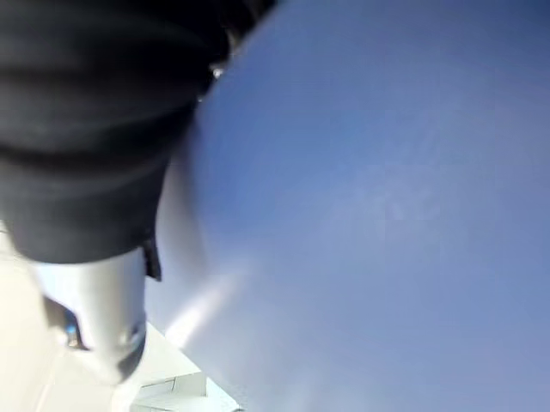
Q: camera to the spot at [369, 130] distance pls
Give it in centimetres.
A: 10cm.
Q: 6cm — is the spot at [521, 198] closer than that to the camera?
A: No.
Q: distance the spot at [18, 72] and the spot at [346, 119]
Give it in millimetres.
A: 131mm.
